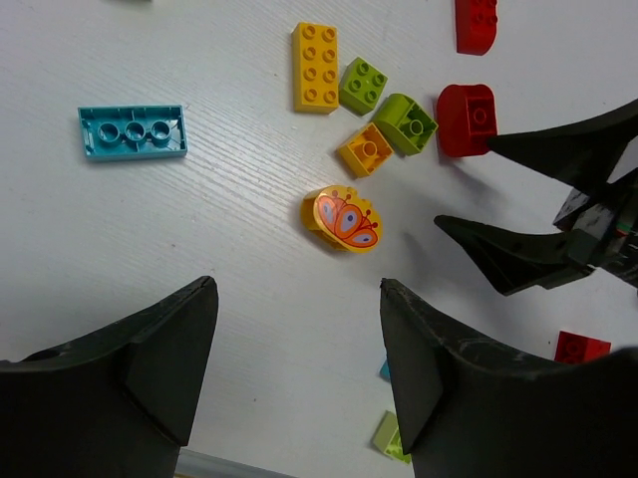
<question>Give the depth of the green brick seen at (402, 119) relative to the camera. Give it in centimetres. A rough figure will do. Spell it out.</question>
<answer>thirty-three centimetres</answer>
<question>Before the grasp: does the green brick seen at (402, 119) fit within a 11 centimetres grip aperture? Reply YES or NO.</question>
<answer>YES</answer>
